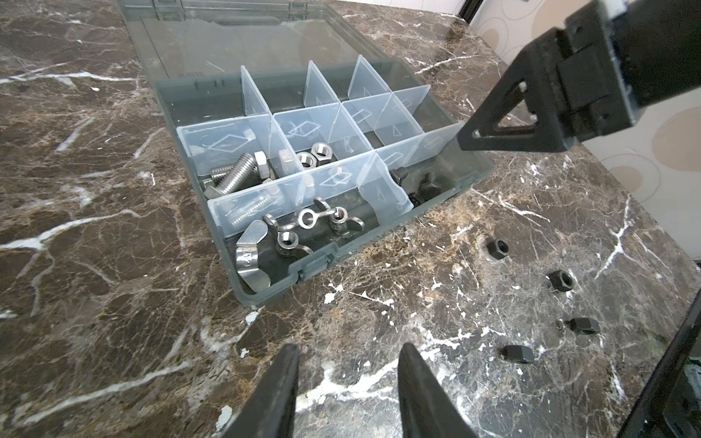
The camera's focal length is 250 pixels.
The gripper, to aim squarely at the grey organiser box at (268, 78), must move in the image up.
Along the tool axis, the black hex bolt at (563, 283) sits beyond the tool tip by 16.1 cm.
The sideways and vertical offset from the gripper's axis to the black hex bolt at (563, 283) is 25.4 cm to the right and 10.7 cm down.
